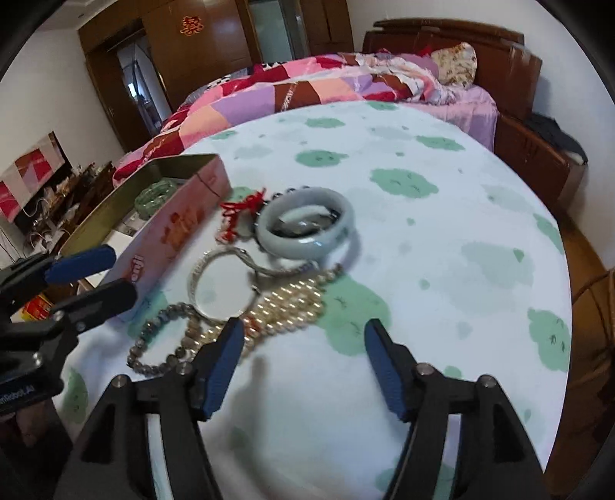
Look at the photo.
* **sensor-to-spot at pixel (x=377, y=433) distance:** 9 cm
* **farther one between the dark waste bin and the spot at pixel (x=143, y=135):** No dark waste bin visible
* **the tabletop at (x=442, y=238) camera distance:** 16 cm
